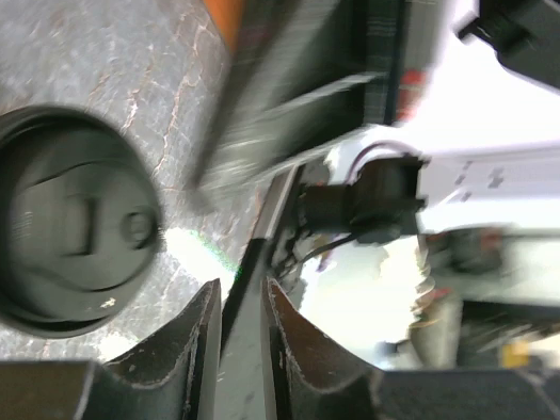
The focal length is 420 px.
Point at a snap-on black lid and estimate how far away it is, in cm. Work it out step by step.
Position in the image: (53, 214)
Edge pixels: (5, 322), (96, 118)
Apparent size = √((96 - 5)² + (322 - 118)²) = 223 px
Real size ≈ 8.3 cm
Distance = focal length · real size / apparent size = 420 · 8.3 / 223 = 15.6 cm
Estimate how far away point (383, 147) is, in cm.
73.1
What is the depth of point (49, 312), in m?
0.14
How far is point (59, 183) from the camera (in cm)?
14.7
